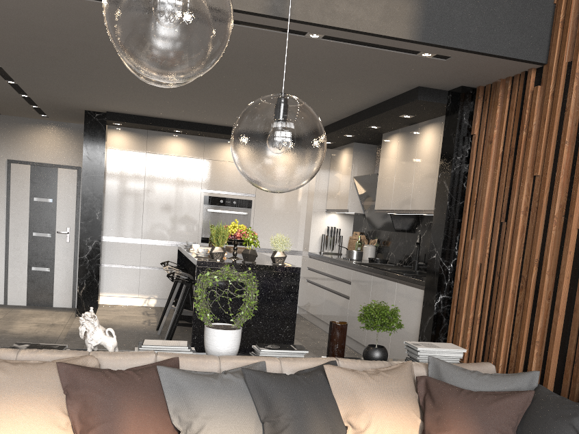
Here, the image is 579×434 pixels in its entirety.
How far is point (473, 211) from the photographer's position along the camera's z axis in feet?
14.8

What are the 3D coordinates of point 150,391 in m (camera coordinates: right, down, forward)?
(-0.63, 0.79, 2.65)

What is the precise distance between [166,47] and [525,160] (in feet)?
11.0

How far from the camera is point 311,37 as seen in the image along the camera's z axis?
381 centimetres

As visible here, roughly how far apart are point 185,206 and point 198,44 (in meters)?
7.05

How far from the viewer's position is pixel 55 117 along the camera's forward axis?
8.27 meters

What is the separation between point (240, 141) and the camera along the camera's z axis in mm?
1452

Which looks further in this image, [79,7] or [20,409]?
[79,7]

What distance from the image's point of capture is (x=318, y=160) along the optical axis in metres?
1.48

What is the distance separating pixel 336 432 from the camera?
277 centimetres

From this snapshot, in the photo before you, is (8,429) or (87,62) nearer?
(8,429)

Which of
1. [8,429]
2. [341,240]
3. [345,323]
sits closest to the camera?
[8,429]

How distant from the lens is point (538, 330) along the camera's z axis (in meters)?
3.61

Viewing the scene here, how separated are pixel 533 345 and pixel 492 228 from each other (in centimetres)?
96

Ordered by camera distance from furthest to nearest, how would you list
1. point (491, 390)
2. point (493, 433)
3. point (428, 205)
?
point (428, 205) > point (491, 390) > point (493, 433)

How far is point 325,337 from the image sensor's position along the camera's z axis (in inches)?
268

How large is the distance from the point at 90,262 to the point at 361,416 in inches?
214

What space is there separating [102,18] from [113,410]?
2.43 metres

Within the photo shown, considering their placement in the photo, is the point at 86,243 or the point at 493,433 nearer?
the point at 493,433

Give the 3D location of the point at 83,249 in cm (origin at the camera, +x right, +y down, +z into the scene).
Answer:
(-255, 40, 742)

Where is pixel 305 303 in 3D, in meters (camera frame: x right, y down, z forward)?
(0.22, 1.18, 8.10)

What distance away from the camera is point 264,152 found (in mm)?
1421

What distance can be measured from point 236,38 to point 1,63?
2.50 m
